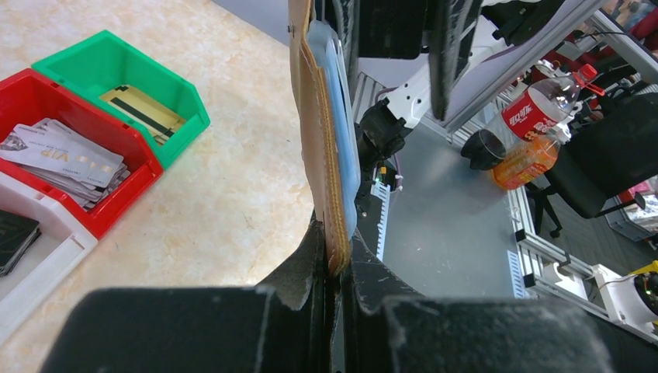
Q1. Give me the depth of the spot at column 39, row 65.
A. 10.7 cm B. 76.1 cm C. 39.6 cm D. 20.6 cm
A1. C. 39.6 cm

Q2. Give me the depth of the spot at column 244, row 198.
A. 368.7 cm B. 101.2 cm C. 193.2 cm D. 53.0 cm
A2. D. 53.0 cm

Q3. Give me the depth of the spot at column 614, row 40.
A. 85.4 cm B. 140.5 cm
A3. A. 85.4 cm

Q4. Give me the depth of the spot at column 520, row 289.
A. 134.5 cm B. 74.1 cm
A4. B. 74.1 cm

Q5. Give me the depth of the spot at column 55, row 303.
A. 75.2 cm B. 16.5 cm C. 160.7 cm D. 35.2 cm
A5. D. 35.2 cm

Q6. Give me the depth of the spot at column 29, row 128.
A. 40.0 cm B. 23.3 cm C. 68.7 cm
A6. A. 40.0 cm

